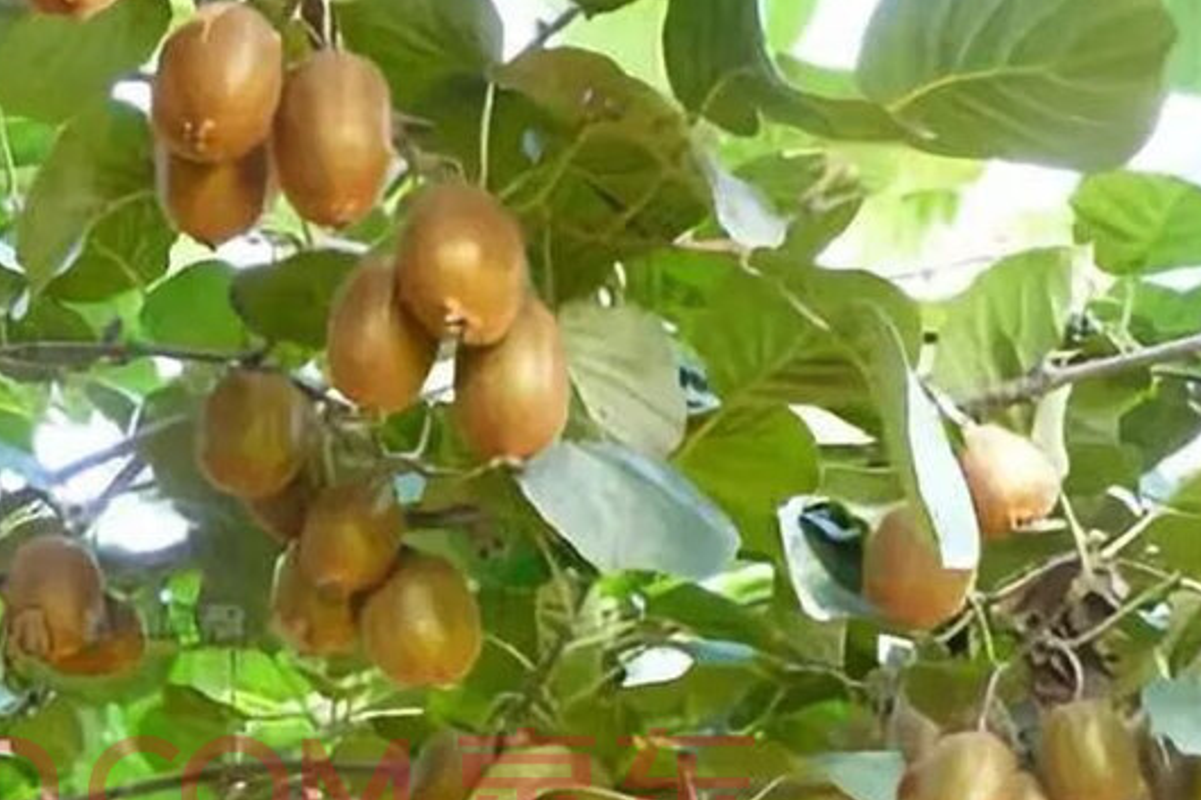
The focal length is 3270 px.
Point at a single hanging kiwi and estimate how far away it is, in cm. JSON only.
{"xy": [334, 137], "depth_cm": 114.5}
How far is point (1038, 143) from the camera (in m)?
1.263
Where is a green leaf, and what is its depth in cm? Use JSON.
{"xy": [1023, 44], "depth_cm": 121.7}
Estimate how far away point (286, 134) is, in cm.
115.3
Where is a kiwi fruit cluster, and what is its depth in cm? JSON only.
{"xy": [463, 311], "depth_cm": 119.0}
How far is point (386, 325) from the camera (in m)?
1.210
